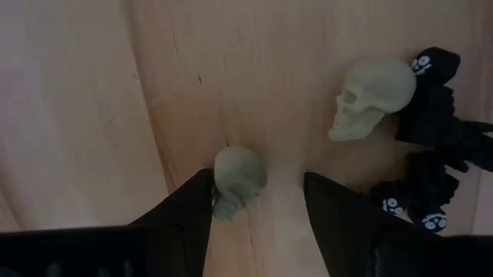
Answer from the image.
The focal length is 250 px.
[INFO] the pale skull at [236, 178] measured width: 2.0 centimeters
[INFO] the pale skull at [236, 178] depth value: 9.5 centimeters
